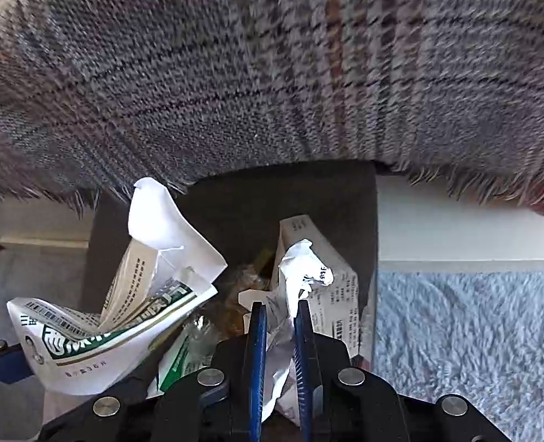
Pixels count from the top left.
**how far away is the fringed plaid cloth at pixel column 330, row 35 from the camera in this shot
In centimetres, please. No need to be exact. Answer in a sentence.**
The z-distance from the camera to the fringed plaid cloth at pixel column 330, row 35 is 9 centimetres.

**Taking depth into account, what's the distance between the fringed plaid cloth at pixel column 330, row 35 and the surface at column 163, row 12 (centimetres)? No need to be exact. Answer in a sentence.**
Measured point to point, the fringed plaid cloth at pixel column 330, row 35 and the surface at column 163, row 12 are 5 centimetres apart.

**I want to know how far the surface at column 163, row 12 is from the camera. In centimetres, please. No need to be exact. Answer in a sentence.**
From the viewpoint of this photo, the surface at column 163, row 12 is 9 centimetres away.

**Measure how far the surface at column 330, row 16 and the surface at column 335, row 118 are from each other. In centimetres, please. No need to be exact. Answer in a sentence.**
The straight-line distance between the surface at column 330, row 16 and the surface at column 335, row 118 is 5 centimetres.

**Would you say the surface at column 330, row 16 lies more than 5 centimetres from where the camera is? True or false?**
True.

